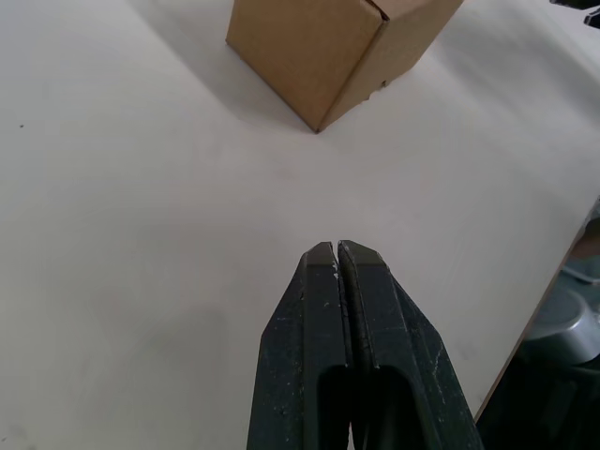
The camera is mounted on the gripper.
camera depth of pixel <252, 86> (mm) = 184
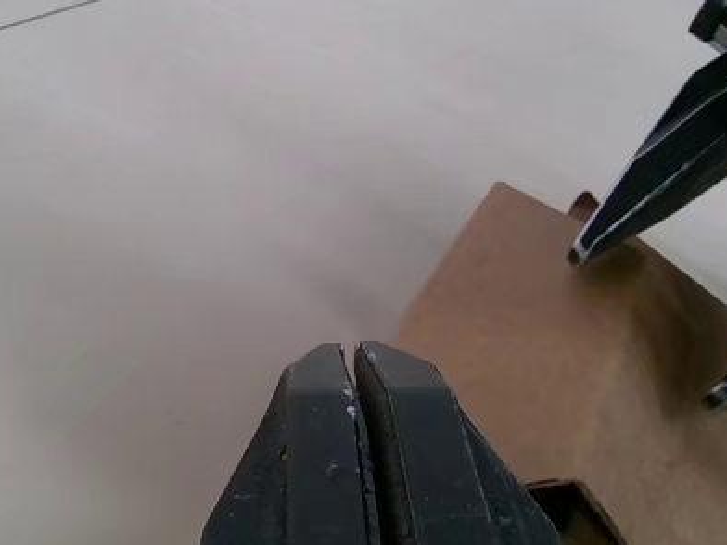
camera depth of pixel <332, 408> (mm) = 74
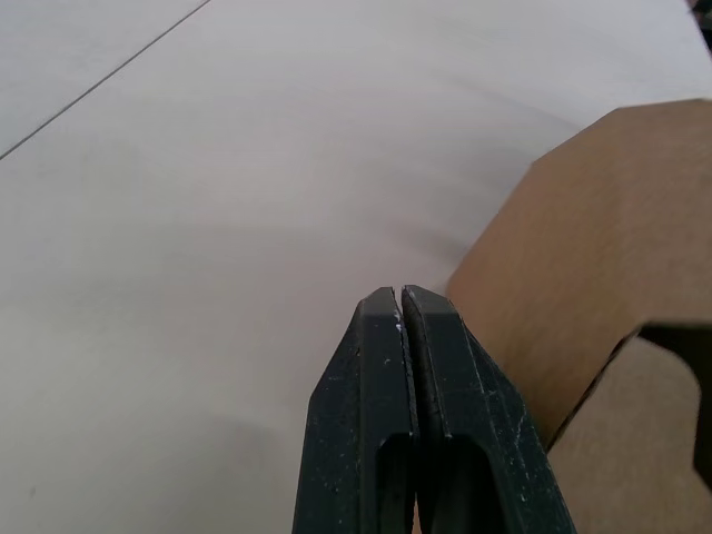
camera depth of pixel <349, 396> (mm) = 64
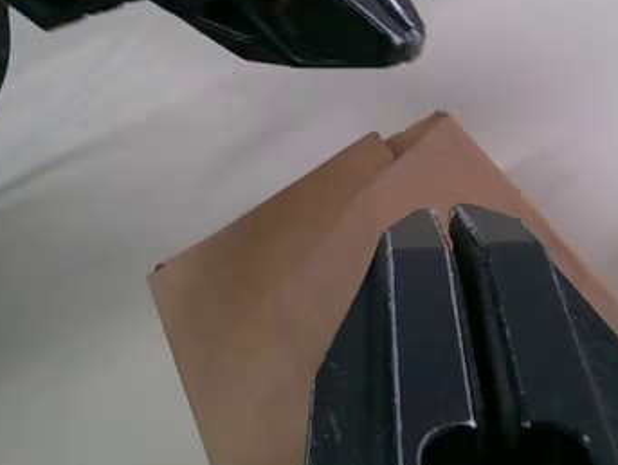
camera depth of pixel <346, 401> (mm) = 63
